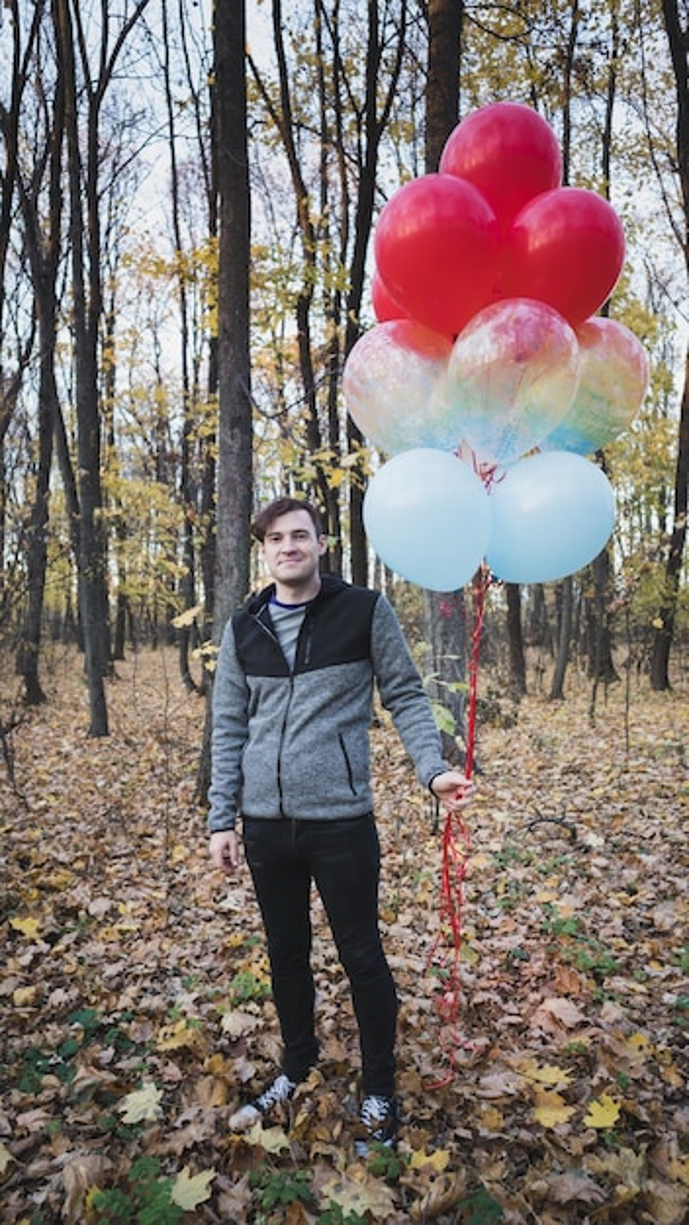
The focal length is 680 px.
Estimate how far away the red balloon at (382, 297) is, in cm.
281.4
